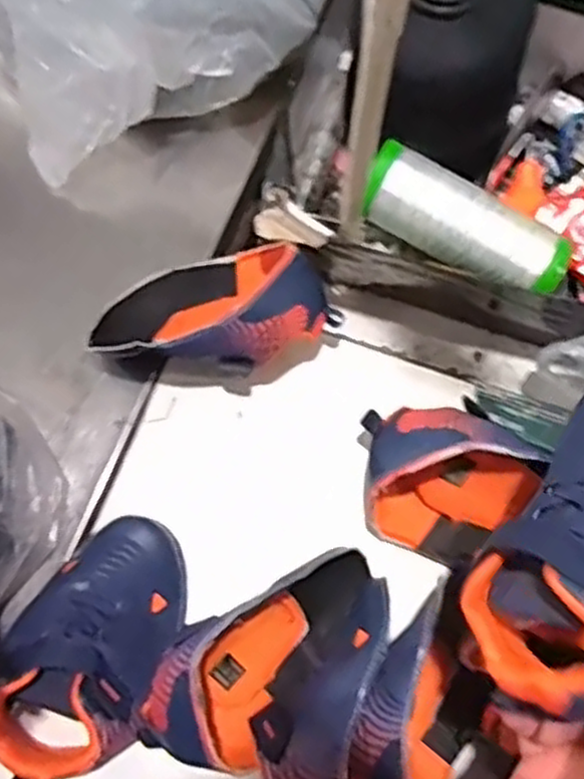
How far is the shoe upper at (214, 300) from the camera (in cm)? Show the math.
Edges: (90, 351), (326, 287)
Actual size ≈ 18.9 cm
Apparent size = √((326 − 90)² + (351 − 287)²) = 245 px
Focal length ≈ 760 px
Depth = focal length × actual size ÷ apparent size = 760 × 18.9 ÷ 245 = 58.6 cm
